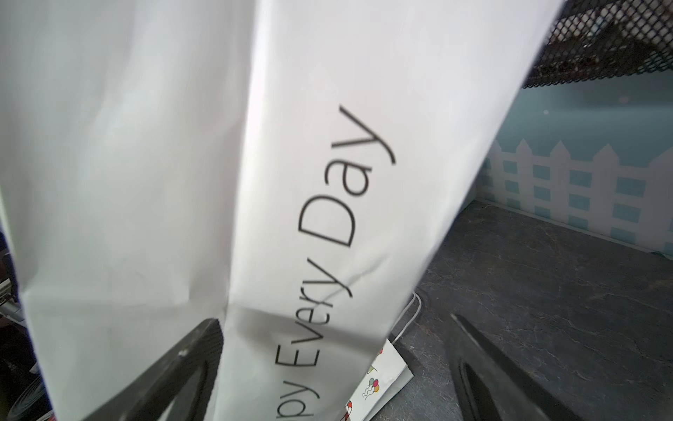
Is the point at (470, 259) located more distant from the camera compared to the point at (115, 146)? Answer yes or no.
yes
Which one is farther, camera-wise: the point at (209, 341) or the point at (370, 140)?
the point at (209, 341)
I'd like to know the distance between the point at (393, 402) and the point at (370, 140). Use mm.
452 millimetres
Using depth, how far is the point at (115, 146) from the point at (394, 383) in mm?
452 millimetres
